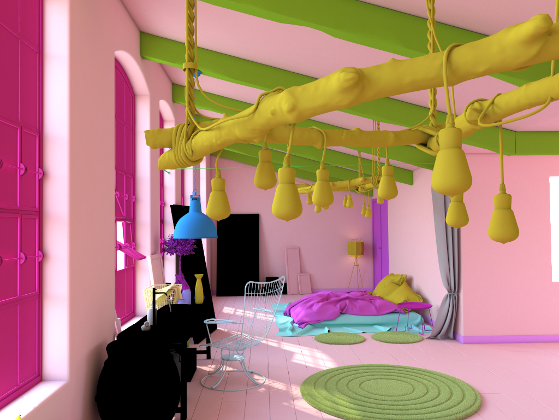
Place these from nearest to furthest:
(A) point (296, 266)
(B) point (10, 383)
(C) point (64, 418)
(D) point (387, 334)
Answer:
(B) point (10, 383) < (C) point (64, 418) < (D) point (387, 334) < (A) point (296, 266)

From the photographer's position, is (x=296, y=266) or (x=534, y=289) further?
(x=296, y=266)

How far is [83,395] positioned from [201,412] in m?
1.33

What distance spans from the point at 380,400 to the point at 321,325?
389cm

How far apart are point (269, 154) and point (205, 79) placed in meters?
5.26

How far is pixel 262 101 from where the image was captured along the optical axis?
160 centimetres

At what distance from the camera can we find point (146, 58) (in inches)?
228

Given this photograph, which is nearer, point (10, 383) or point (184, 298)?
point (10, 383)

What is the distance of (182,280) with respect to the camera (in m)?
6.46

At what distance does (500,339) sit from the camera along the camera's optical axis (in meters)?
7.45

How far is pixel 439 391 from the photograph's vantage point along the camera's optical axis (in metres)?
5.16

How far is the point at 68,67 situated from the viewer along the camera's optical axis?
3600 mm

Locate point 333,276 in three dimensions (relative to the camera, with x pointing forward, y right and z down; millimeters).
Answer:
(13426, 1506, 1700)

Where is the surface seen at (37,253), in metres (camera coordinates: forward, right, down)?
(3.50, -1.75, 0.27)

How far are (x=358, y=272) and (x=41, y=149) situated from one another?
1086 cm

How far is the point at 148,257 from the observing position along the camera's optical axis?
19.7ft

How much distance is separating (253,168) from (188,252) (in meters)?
7.23

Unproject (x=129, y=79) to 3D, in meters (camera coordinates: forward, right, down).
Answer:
(5.93, -1.84, -1.66)

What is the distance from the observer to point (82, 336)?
3789 mm

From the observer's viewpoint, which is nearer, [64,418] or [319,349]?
[64,418]

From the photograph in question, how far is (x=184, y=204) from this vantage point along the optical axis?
9994 mm

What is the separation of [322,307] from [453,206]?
6863 millimetres

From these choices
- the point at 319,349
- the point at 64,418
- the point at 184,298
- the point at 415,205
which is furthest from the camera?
the point at 415,205
